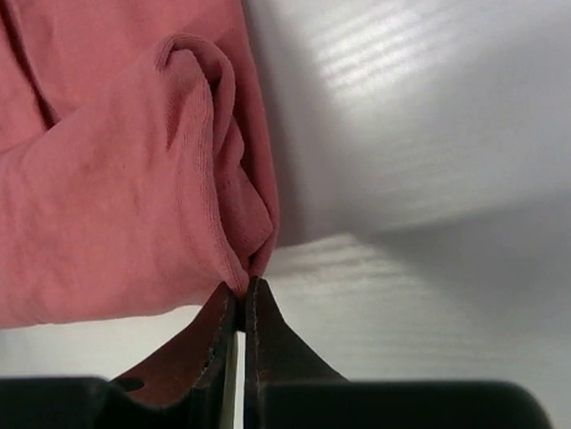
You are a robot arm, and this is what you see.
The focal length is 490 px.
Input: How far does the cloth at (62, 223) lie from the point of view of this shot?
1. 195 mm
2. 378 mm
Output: 1
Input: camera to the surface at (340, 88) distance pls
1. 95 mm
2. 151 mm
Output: 2
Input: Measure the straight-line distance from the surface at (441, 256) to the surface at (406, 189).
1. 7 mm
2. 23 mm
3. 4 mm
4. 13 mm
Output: 2
